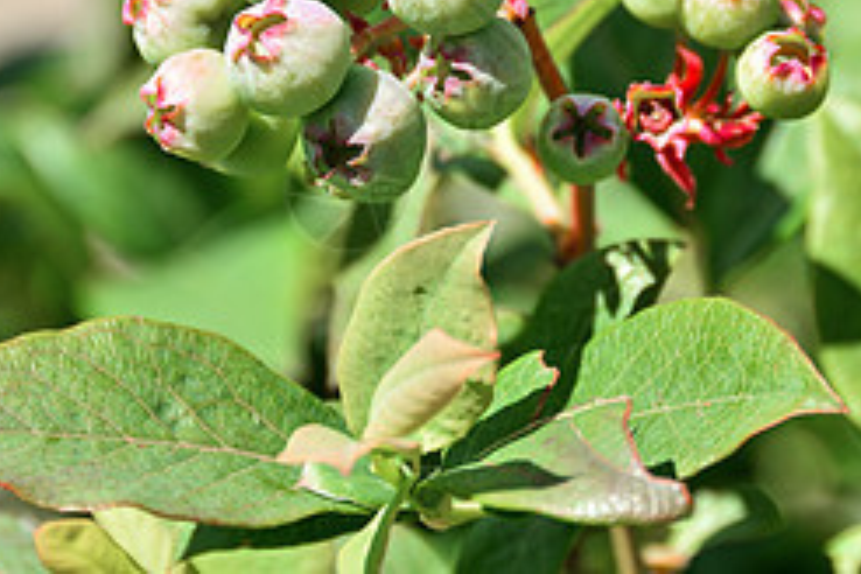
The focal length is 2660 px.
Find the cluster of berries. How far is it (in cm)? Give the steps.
Position in the image: (428, 26)
Opposite edges: (127, 12), (820, 47)
Apparent size = √((820 - 127)² + (47 - 12)²) = 694 px
Physical size ≈ 5.8 cm
Depth = focal length · physical size / apparent size = 2660 · 5.8 / 694 = 22.2 cm
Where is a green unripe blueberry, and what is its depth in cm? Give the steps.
Position in the image: (365, 138)
Opposite edges: (348, 197), (386, 71)
Apparent size = √((386 - 348)² + (197 - 71)²) = 132 px
Physical size ≈ 1.1 cm
Depth = focal length · physical size / apparent size = 2660 · 1.1 / 132 = 22.2 cm
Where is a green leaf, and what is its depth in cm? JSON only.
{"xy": [117, 421], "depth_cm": 21.6}
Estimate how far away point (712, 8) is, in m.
0.228
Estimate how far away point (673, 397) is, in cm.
21.8
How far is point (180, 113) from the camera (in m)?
0.219
